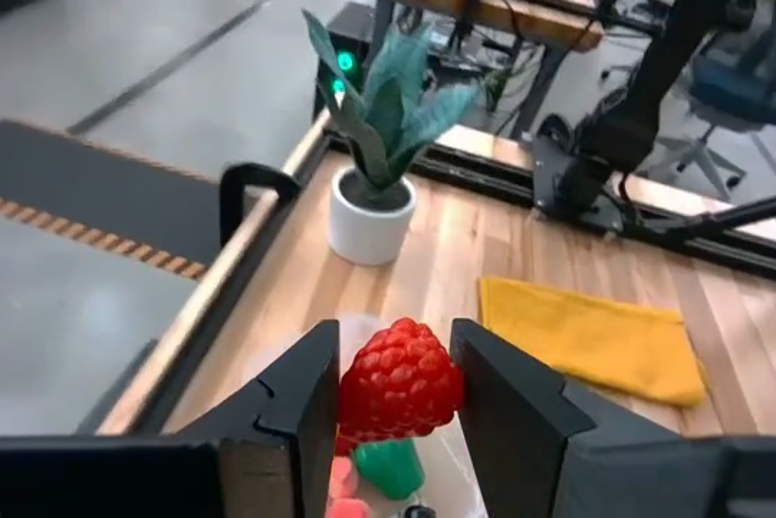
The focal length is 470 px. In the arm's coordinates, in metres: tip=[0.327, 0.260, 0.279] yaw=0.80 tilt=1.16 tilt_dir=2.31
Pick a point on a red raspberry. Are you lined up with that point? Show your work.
Red raspberry: pixel (398, 377)
Going straight down, the gripper lands at: (403, 344)
Offset right in the picture: about -0.004 m
Offset up in the picture: about -0.015 m
Picture right, in the arm's axes = (cos(yaw), sin(yaw)) = (cos(0.80), sin(0.80)) = (0.697, 0.717)
Picture up, in the arm's axes = (-sin(yaw), cos(yaw)) = (-0.717, 0.697)
Move = offset right * picture right + offset up * picture up = -0.004 * (0.697, 0.717) + (-0.015) * (-0.717, 0.697) = (0.008, -0.013) m
New position = tip + move = (0.327, 0.260) + (0.008, -0.013) = (0.335, 0.247) m
Length of the move = sqrt(0.008^2 + (-0.013)^2) = 0.015 m
Lined up (within 0.02 m)? 0.015 < 0.02, so yes
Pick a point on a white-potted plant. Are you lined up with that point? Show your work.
White-potted plant: pixel (372, 216)
Going straight down, the gripper lands at: (403, 344)
Offset right in the picture: about 0.033 m (as if seen from straight overhead; perspective puts the point's pixel left of the landing spot)
Offset up in the picture: about 0.328 m
Picture right, in the arm's axes = (cos(yaw), sin(yaw)) = (cos(0.80), sin(0.80)) = (0.697, 0.717)
Picture up, in the arm's axes = (-sin(yaw), cos(yaw)) = (-0.717, 0.697)
Move = offset right * picture right + offset up * picture up = 0.033 * (0.697, 0.717) + 0.328 * (-0.717, 0.697) = (-0.212, 0.252) m
New position = tip + move = (0.327, 0.260) + (-0.212, 0.252) = (0.115, 0.512) m
Length of the move = sqrt((-0.212)^2 + 0.252^2) = 0.329 m
Lined up (within 0.02 m)? 0.329 >= 0.02, so no
